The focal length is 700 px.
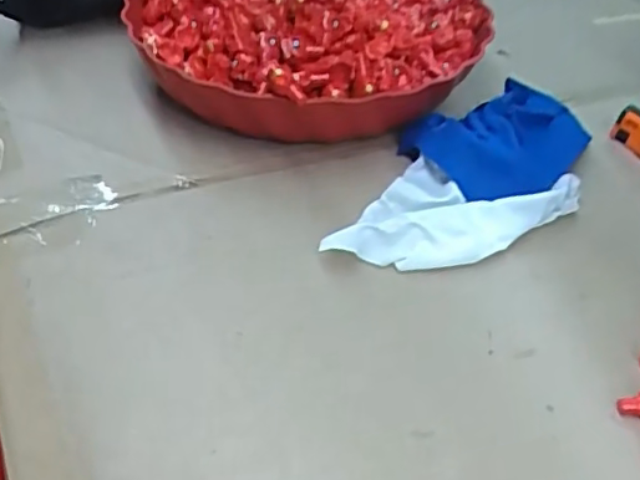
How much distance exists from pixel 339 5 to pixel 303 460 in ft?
1.015

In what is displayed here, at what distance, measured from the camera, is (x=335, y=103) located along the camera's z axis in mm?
399

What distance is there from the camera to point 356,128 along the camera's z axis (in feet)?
1.434

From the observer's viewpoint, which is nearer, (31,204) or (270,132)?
(31,204)

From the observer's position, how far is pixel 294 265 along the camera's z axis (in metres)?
0.357

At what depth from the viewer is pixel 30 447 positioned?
0.285m

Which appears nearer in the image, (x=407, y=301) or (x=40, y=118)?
(x=407, y=301)

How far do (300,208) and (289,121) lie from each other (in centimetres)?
5.4

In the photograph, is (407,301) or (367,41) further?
(367,41)

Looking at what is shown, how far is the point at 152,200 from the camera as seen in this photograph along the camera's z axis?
393 millimetres

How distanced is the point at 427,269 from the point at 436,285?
1.2cm

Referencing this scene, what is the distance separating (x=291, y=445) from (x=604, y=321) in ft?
0.558

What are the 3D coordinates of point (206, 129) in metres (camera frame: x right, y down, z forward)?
(-0.074, -0.071, 0.448)

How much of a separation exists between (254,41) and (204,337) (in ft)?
0.595

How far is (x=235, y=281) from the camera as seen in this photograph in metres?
0.349

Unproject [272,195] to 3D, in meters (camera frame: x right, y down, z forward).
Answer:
(-0.028, -0.025, 0.402)

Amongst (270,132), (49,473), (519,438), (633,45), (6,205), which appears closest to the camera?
(49,473)

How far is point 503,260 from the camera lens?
37.6 centimetres

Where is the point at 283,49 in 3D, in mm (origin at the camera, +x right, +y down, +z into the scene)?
(-22, -111, 415)

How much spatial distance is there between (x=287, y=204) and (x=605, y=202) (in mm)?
187

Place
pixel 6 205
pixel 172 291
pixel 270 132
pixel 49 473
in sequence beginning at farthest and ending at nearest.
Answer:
pixel 270 132 > pixel 6 205 > pixel 172 291 > pixel 49 473

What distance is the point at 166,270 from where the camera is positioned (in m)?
0.358

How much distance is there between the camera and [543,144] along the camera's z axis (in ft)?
1.449
